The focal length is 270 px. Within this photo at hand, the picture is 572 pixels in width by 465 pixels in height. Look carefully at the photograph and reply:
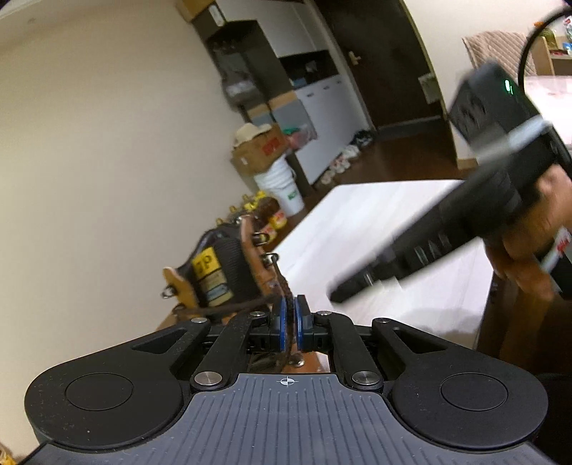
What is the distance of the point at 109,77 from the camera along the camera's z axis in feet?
4.50

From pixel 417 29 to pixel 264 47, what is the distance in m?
1.50

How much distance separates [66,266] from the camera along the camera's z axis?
126.2 cm

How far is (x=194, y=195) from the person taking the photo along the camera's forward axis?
2003 millimetres

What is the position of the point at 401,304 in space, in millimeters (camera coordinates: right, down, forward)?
(141, 84, 295)

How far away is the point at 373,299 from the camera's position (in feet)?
1.07

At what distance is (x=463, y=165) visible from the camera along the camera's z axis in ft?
5.08

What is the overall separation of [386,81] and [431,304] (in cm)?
338.9

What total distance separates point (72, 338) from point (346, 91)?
3768 mm

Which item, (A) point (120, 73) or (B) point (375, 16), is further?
(B) point (375, 16)

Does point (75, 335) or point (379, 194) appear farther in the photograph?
point (75, 335)

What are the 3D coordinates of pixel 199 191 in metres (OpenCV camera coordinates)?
(-0.684, -0.349, 2.030)

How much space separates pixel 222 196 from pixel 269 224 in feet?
1.54

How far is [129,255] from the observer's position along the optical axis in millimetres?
1614

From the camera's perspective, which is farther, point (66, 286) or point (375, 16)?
point (375, 16)

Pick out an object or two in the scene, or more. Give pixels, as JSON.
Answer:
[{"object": "dark brown braided lace", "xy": [282, 286]}]

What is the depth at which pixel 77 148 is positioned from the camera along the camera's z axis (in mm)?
1282

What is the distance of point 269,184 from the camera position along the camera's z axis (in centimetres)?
223.3
